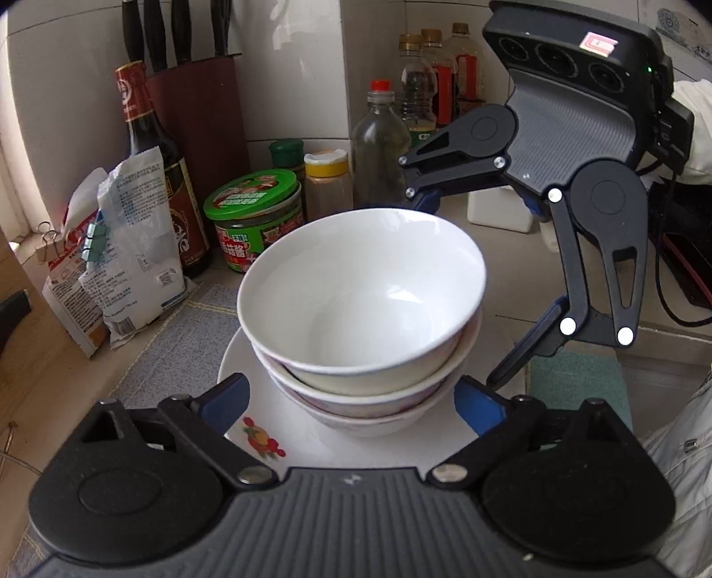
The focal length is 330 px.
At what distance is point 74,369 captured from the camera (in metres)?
0.241

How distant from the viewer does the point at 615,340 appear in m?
0.101

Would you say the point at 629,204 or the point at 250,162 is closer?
the point at 629,204

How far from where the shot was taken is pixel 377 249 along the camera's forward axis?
192 millimetres

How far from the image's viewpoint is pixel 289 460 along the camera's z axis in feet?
0.550

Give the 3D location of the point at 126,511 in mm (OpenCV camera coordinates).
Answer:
(-39, 37, 38)

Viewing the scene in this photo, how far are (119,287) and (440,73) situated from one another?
1.592 ft

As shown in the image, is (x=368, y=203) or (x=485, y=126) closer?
(x=485, y=126)

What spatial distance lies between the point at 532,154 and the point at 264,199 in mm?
232

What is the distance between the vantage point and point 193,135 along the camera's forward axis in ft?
0.967

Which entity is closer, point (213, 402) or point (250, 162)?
point (213, 402)

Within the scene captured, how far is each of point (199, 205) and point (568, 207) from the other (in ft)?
1.111

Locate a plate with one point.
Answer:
[267,427]

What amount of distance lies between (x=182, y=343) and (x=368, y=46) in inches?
15.22

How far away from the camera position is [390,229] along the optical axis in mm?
187

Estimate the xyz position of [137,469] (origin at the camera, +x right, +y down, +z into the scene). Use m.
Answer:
(-0.044, 0.035, 0.051)

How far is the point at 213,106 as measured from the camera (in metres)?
0.303

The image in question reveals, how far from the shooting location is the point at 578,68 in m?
0.091
